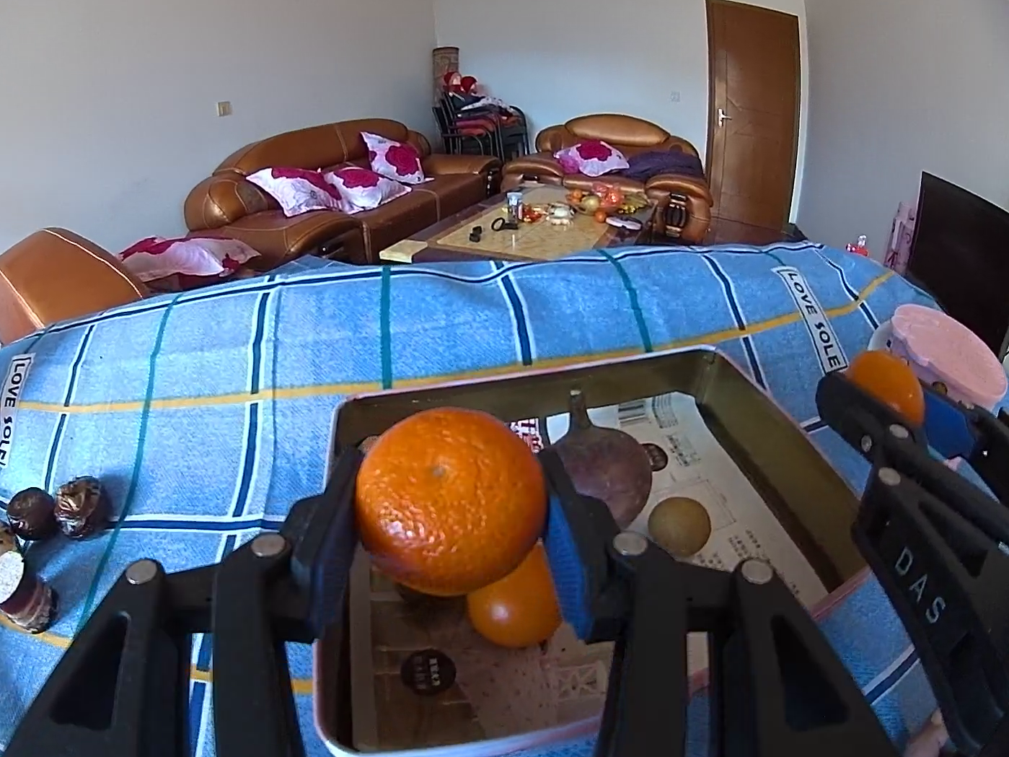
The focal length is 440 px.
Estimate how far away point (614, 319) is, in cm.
26.0
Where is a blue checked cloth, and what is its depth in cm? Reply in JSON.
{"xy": [199, 403], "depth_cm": 23.4}
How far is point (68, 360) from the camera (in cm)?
23.8
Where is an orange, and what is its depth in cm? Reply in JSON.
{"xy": [451, 491], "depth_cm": 8.9}
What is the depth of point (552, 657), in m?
0.128
